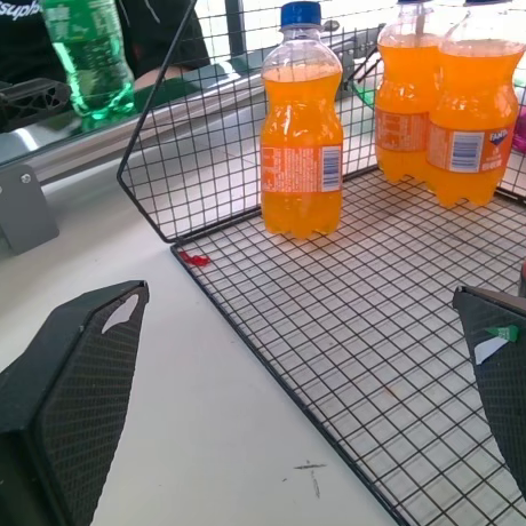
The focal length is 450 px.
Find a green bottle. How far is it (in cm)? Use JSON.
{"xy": [84, 28], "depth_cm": 39.3}
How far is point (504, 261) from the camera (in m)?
0.311
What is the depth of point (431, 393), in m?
0.232
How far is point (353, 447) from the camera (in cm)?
21.2
